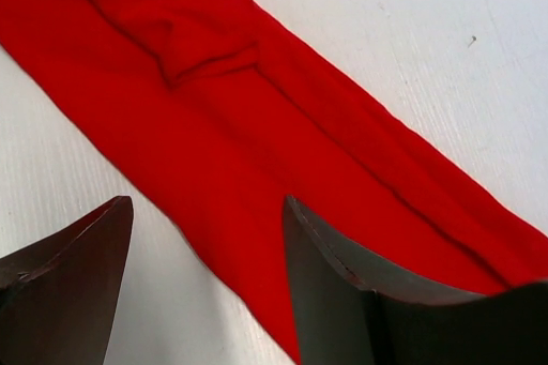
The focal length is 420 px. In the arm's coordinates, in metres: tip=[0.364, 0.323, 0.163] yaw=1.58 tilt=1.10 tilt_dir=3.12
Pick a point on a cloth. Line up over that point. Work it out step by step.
Cloth: pixel (112, 2)
Spot straight below the gripper: (200, 228)
Error right in the picture ~ -0.065 m
Error up in the picture ~ 0.153 m
Picture right, in the arm's axes = (cos(yaw), sin(yaw)) = (cos(1.58), sin(1.58)) = (-0.009, 1.000)
Picture up, in the arm's axes = (-sin(yaw), cos(yaw)) = (-1.000, -0.009)
Move = error right * picture right + error up * picture up = -0.065 * (-0.009, 1.000) + 0.153 * (-1.000, -0.009) = (-0.152, -0.066) m
New position = tip + move = (0.364, 0.323) + (-0.152, -0.066) = (0.212, 0.257) m
Distance to move = sqrt((-0.152)**2 + (-0.066)**2) = 0.166 m
Lined up before the move (within 0.02 m)? 0.166 >= 0.02, so no
